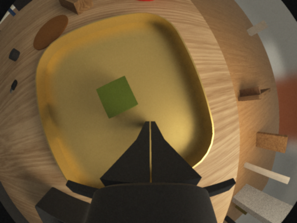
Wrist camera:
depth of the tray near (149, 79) Approx. 14.8 cm.
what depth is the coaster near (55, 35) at Approx. 11.3 cm.
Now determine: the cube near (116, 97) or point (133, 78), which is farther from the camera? Point (133, 78).
